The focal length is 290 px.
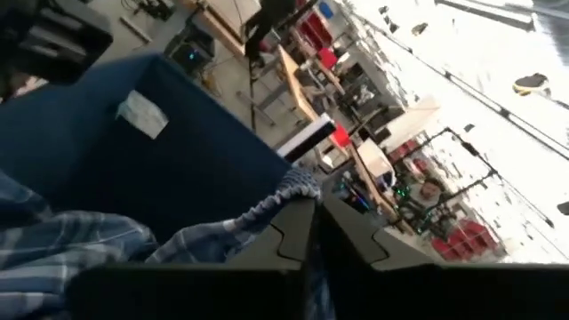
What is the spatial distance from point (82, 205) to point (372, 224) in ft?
1.36

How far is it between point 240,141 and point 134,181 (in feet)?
0.49

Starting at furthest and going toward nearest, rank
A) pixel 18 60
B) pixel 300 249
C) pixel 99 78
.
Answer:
pixel 99 78 → pixel 18 60 → pixel 300 249

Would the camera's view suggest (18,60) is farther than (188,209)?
No

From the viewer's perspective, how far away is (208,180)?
0.40 metres

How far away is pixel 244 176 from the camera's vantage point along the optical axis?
408 mm

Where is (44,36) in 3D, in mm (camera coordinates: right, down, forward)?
(-129, -66, 154)

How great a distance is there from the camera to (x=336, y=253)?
0.08 meters

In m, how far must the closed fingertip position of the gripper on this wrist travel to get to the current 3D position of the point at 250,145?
0.29

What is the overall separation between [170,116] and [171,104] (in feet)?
0.05

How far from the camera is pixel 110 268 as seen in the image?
0.04 m

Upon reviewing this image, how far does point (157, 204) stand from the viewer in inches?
15.74

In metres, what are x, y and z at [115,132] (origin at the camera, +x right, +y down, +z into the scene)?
(-0.205, -0.035, 0.351)

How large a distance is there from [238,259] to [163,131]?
33.5cm

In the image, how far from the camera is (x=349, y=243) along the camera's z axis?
6.9 cm

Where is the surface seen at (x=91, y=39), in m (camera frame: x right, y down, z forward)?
(-0.118, -0.074, 0.175)

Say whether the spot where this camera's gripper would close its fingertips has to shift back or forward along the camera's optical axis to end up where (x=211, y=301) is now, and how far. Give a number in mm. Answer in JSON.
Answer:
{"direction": "back", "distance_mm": 73}

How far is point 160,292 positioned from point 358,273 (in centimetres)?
4.4

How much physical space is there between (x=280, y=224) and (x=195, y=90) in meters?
0.30

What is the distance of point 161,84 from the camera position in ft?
1.09

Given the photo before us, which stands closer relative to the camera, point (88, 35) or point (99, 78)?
point (88, 35)

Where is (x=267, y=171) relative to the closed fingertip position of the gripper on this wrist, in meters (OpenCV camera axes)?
(-0.034, -0.004, 0.304)

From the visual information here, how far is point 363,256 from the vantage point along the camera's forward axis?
6.1cm

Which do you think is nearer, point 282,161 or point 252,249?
point 252,249

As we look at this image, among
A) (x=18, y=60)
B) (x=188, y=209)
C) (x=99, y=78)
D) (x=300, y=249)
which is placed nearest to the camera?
(x=300, y=249)

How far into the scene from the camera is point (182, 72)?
0.33 m

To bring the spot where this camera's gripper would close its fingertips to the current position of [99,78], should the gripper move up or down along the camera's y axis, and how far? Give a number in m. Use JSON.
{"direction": "up", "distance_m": 0.097}
